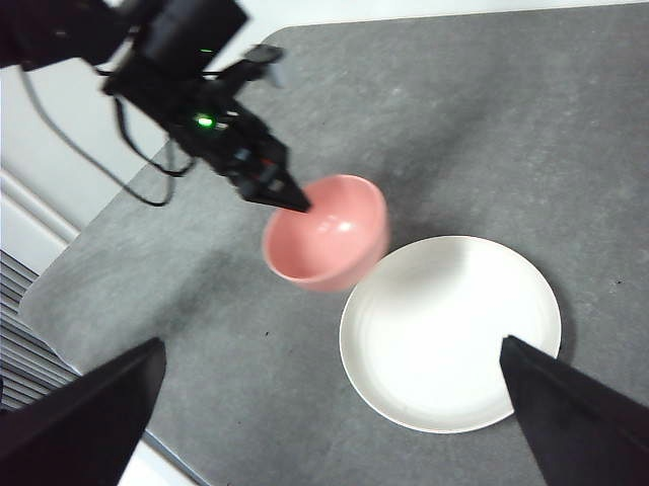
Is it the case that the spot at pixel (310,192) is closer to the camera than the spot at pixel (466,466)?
no
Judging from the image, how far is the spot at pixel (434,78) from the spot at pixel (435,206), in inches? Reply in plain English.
Measured in 3D, the distance from the spot at pixel (434,78) to the spot at pixel (435,206) is 10.2 inches.
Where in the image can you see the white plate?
(451,335)
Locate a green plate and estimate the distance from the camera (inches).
This image doesn't seem to have a green plate in it.
